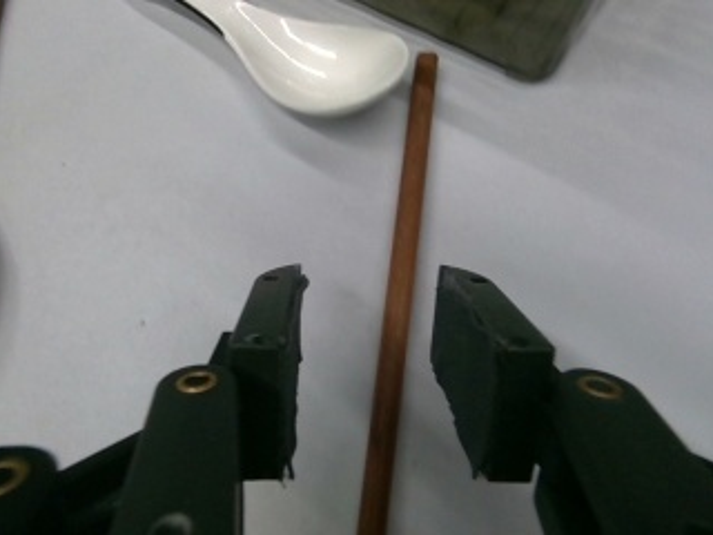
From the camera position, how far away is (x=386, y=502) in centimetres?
11.5

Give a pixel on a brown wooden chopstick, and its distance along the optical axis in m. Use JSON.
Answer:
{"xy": [404, 224], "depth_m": 0.147}

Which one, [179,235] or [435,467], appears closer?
[435,467]

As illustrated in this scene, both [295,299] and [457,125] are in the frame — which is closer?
[295,299]

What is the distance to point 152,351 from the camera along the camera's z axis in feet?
0.422

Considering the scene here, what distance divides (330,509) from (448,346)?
0.052 metres

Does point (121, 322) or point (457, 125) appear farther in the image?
point (457, 125)

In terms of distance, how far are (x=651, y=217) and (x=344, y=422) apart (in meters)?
0.111

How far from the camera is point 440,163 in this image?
159 mm

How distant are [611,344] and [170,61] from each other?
0.173m

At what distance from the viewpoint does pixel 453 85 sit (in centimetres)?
17.2

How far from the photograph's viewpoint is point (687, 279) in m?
0.145

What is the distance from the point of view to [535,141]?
0.535ft

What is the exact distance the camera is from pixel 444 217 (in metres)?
0.151

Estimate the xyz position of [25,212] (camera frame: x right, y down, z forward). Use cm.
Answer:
(-10.6, -1.8, 14.7)

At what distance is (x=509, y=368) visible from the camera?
0.233 feet

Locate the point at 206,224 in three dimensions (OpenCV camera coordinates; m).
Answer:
(-0.046, -0.013, 0.146)

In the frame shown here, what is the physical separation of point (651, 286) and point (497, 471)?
9.6 cm
